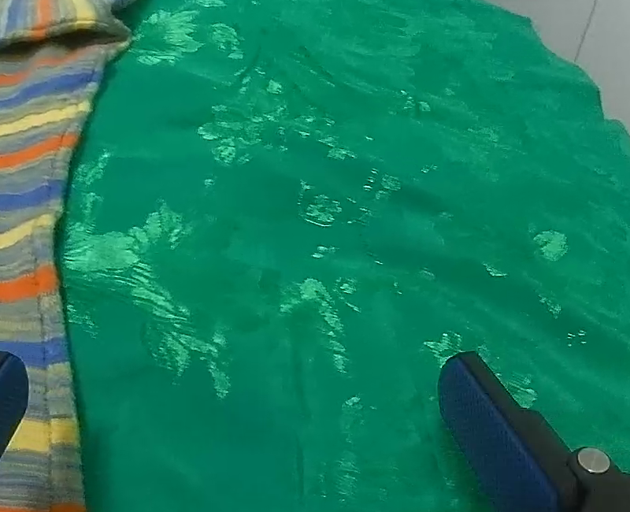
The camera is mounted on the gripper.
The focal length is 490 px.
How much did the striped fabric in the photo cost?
Can't tell from the photo
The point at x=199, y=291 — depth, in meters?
In this image, the depth of the point at x=199, y=291 is roughly 0.169 meters.
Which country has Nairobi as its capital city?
Kenya
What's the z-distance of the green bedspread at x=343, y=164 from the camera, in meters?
The green bedspread at x=343, y=164 has a depth from the camera of 0.213 meters.
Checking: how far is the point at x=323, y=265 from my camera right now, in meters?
The point at x=323, y=265 lies at roughly 0.181 meters from the camera.
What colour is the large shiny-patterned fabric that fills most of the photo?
Green
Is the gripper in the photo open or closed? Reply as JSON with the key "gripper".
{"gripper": "open"}
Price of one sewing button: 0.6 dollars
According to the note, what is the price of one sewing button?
One sewing button costs 0.6 dollars.
